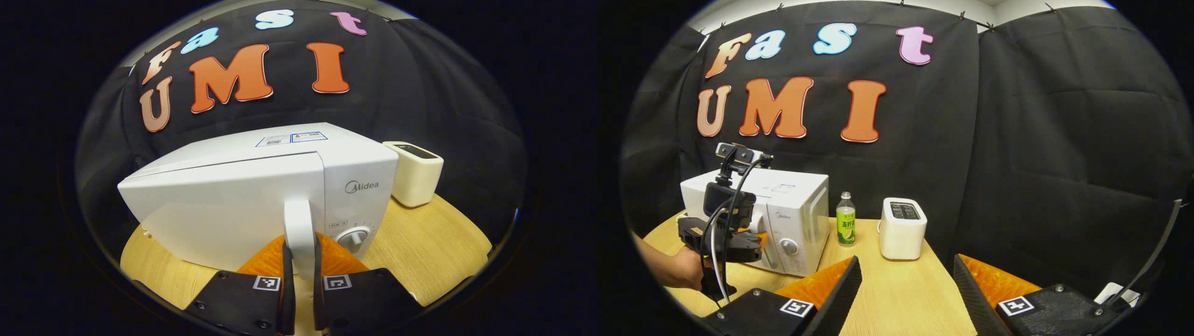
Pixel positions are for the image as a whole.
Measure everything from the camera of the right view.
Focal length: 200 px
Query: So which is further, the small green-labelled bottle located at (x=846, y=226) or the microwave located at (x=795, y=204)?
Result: The small green-labelled bottle.
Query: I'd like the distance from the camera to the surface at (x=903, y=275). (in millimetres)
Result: ~424 mm.
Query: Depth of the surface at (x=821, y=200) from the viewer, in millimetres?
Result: ~477 mm.
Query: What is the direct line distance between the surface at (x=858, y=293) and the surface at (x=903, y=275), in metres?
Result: ~0.136 m.
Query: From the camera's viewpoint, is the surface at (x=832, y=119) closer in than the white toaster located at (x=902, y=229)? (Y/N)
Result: N.
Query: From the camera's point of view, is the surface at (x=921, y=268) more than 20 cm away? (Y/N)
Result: Y.
